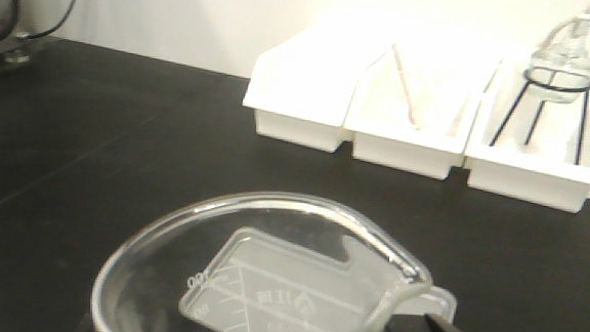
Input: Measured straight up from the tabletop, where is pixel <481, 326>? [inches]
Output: It's 0.0 inches up.
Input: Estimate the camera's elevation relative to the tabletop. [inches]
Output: The camera is at 13.8 inches.
